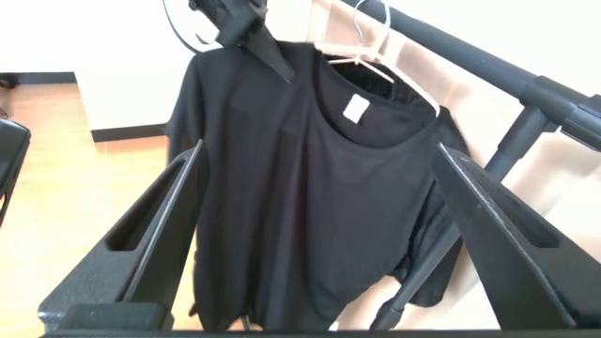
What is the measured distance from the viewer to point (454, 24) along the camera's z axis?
0.497m

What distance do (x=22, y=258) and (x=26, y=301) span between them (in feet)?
0.650

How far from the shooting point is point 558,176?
41.0cm

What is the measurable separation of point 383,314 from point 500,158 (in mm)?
291

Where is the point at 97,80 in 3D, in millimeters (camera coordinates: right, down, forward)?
(-1043, -467, 1550)

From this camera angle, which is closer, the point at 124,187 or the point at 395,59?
the point at 395,59

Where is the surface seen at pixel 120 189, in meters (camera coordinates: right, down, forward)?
(-0.878, 0.094, 1.484)

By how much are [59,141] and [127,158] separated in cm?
38.9

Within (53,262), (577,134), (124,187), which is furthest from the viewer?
(124,187)

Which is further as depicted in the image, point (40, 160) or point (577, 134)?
point (40, 160)

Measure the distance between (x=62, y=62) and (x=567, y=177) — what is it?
8.200 feet

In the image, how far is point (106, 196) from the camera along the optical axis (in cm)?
143.7

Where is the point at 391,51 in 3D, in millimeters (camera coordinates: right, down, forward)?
(193, -248, 626)

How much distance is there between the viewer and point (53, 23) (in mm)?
1749

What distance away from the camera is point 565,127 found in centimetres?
22.1

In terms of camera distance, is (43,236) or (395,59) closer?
(395,59)

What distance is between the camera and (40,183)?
142.7 cm

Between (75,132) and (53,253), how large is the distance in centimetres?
82.3

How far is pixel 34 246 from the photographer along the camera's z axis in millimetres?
1198

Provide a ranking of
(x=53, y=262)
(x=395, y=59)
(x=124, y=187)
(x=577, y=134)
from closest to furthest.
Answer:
1. (x=577, y=134)
2. (x=395, y=59)
3. (x=53, y=262)
4. (x=124, y=187)

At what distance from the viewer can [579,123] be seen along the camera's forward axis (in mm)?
211

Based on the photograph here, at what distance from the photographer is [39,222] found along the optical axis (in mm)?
1281
